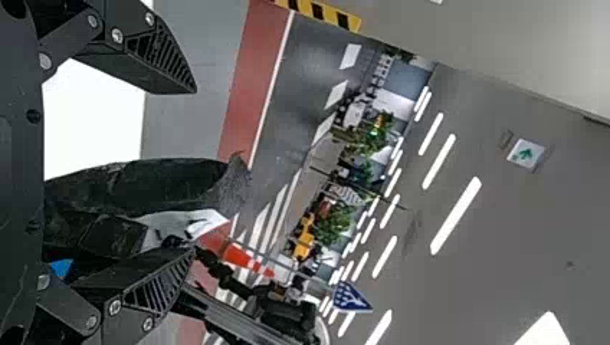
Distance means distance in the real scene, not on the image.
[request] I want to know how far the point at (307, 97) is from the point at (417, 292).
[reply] Approximately 10.0 feet
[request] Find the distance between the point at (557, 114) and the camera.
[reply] Approximately 9.1 feet
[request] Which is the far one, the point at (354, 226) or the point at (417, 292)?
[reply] The point at (354, 226)
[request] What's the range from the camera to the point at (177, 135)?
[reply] Approximately 6.5 feet
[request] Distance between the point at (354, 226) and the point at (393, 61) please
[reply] Approximately 15.1 feet
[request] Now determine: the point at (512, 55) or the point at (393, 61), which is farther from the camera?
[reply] The point at (393, 61)
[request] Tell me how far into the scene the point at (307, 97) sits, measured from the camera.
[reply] Approximately 14.0 feet
